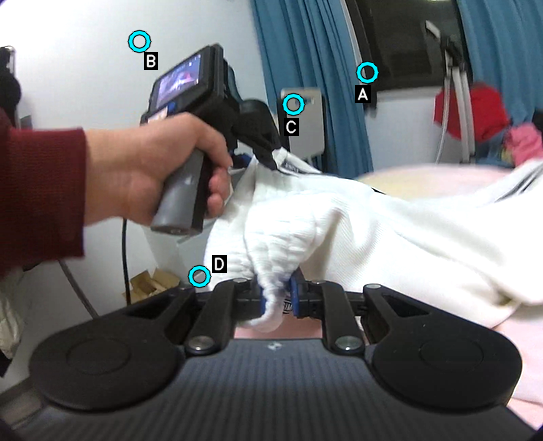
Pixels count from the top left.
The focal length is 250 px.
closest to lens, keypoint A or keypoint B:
keypoint B
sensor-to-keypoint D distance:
3.8ft
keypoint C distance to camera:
3.9ft
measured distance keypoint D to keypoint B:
4.8ft
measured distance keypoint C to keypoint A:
2.7ft
